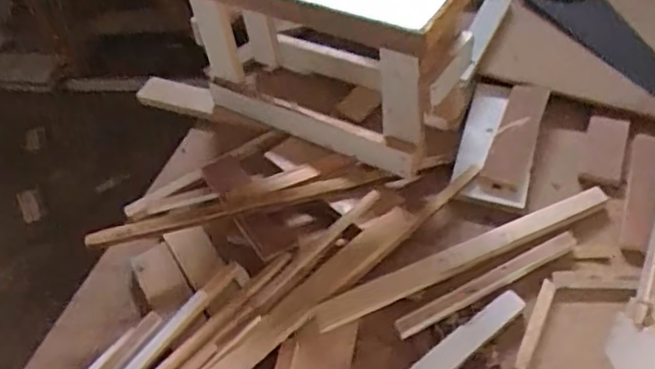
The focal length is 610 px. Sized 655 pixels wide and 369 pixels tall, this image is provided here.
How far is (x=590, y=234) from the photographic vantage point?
30.15 inches

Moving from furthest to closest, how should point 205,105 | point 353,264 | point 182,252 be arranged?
point 205,105 > point 182,252 > point 353,264

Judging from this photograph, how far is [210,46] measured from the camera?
3.441ft

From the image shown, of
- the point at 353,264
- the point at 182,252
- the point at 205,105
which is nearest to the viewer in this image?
the point at 353,264

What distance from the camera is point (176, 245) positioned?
0.819 meters

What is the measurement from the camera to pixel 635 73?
99.6cm

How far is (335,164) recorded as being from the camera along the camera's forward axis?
0.852m

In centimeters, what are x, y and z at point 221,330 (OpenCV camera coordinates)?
(-12.3, 16.8, 71.2)

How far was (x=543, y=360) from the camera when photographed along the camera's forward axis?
679 mm

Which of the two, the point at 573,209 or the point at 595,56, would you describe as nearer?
the point at 573,209

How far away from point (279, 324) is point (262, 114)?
34.5 cm

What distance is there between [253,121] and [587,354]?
0.555 m

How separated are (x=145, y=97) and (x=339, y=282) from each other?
1.674 ft

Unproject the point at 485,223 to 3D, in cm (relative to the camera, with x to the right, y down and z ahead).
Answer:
(20.3, 5.0, 79.1)

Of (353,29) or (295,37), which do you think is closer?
(353,29)

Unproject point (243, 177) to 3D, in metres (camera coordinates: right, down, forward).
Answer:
(-0.115, -0.010, 0.847)

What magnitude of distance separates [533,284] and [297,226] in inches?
12.10

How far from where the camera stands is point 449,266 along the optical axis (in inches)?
29.14

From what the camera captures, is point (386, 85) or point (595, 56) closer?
point (386, 85)

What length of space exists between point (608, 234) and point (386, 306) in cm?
29.5

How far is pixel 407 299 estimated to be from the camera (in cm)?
72.5

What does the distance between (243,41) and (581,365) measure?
69.3 centimetres

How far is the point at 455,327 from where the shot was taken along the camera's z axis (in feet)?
2.341
